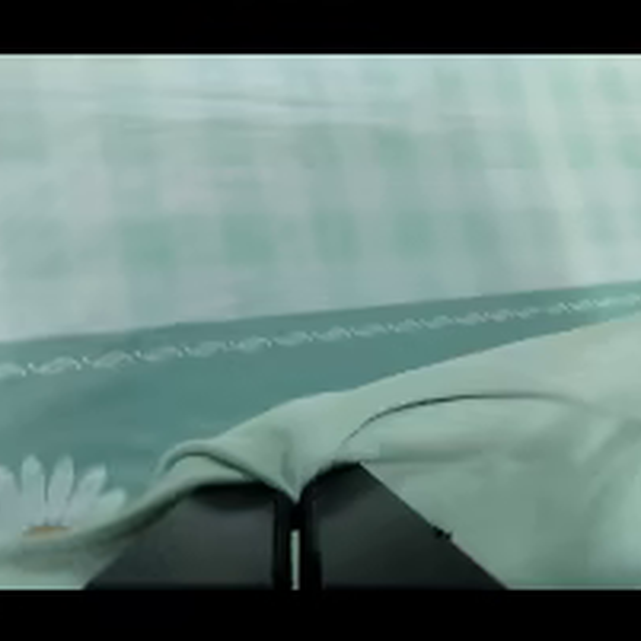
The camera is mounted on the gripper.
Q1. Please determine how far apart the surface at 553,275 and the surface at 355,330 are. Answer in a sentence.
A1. The actual distance between the surface at 553,275 and the surface at 355,330 is close to 22.9 cm.

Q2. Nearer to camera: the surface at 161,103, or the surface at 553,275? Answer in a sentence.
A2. Between the surface at 161,103 and the surface at 553,275, the one that comes first in depth is the surface at 161,103.

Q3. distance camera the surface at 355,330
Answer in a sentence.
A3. The distance from the camera to the surface at 355,330 is 59.6 cm.

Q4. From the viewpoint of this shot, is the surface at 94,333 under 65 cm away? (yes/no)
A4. Yes

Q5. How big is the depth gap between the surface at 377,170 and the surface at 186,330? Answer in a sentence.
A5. Along the depth axis, the surface at 377,170 lies beyond the surface at 186,330 by 11.7 cm.

